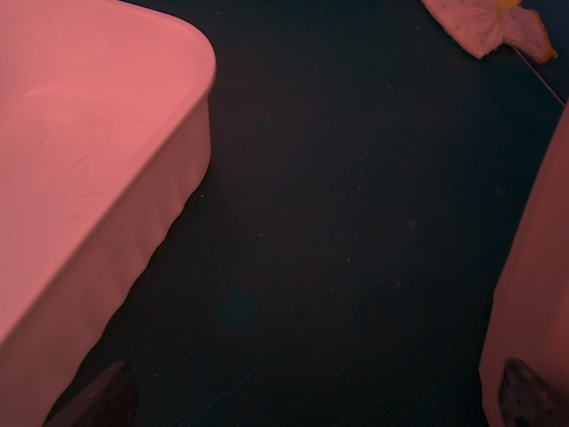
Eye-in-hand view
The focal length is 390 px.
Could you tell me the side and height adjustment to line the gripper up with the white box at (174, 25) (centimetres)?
The gripper is lined up with the white box at (174, 25) once it moves 8.2 centimetres left and 5.7 centimetres up.
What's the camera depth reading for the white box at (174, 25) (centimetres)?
Measured from the camera, the white box at (174, 25) is 22.1 centimetres away.
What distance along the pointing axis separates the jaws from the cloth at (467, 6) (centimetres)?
Projected onto the approach axis, the distance from the fingertips to the cloth at (467, 6) comes to 32.5 centimetres.
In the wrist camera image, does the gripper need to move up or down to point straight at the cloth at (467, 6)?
Seen from the hand camera, aiming at the cloth at (467, 6) calls for a shift up.
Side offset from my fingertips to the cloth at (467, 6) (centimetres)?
With respect to the gripper tips, the lateral displacement of the cloth at (467, 6) is 13.6 centimetres right.
